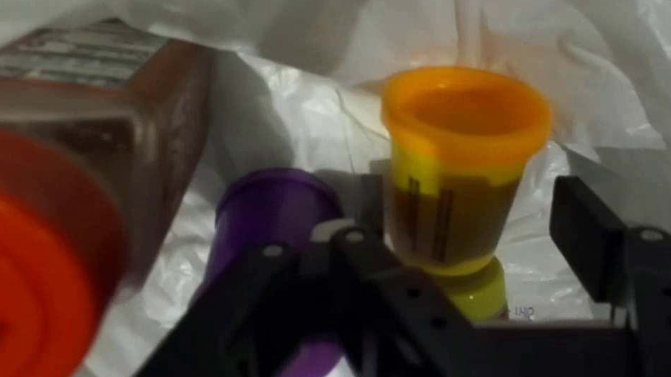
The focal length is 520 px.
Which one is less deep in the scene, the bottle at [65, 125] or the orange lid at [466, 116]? The bottle
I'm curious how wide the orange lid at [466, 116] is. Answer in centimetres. 4.7 centimetres
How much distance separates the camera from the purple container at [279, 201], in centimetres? 16.5 centimetres
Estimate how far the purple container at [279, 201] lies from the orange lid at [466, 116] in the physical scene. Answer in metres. 0.064 metres
